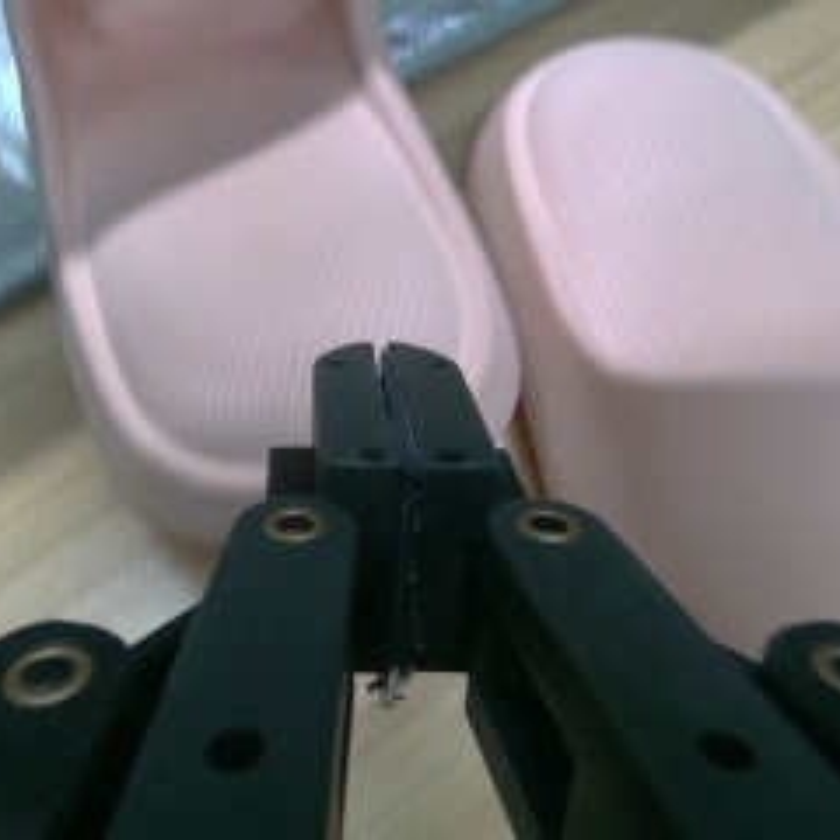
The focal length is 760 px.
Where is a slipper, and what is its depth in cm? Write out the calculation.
Location: (264, 239)
Endpoints: (57, 293), (430, 150)
Size in the image = √((430 - 57)² + (293 - 150)²) = 399 px
Real size ≈ 9.2 cm
Distance = focal length · real size / size in the image = 760 · 9.2 / 399 = 17.5 cm
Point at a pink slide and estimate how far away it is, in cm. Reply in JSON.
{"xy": [796, 411], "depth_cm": 10.8}
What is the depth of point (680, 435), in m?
0.126
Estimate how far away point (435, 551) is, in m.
0.082
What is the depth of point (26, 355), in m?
0.194
